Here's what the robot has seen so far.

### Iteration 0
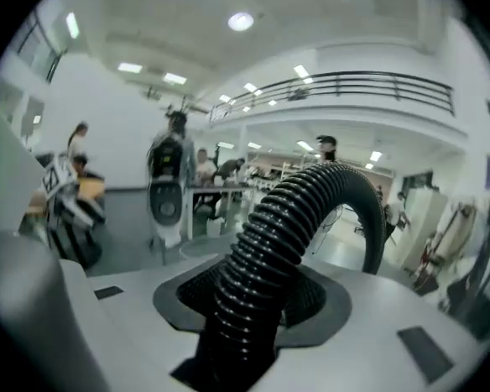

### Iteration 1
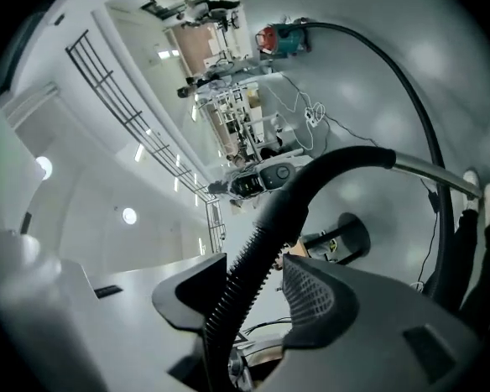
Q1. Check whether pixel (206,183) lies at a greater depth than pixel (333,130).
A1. Yep

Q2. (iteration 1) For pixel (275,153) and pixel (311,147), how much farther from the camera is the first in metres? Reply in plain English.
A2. 1.23 metres.

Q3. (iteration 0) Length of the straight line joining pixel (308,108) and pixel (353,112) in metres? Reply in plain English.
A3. It's about 0.97 metres.

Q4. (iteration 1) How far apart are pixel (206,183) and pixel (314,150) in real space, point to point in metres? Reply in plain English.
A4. Straight line: 4.60 metres.

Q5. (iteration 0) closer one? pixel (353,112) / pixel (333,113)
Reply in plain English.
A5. The nearer one is pixel (353,112).

